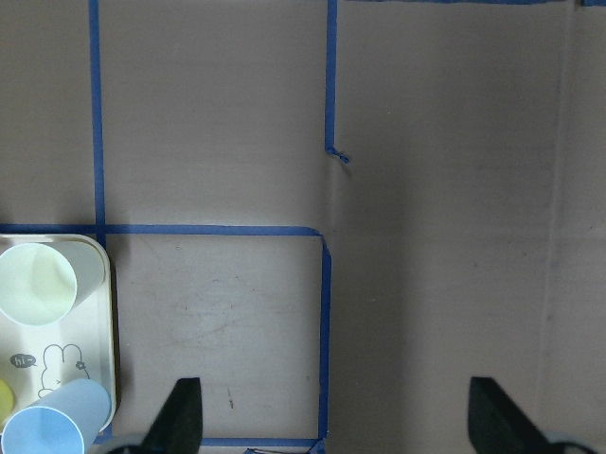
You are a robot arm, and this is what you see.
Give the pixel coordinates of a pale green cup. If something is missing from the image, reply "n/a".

(38, 284)

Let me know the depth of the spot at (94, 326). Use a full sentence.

Seen from the camera, the spot at (94, 326) lies at a depth of 0.473 m.

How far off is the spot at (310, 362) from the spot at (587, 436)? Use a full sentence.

Going straight from the spot at (587, 436) to the spot at (310, 362) covers 0.330 m.

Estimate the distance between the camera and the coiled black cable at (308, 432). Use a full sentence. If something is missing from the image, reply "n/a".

n/a

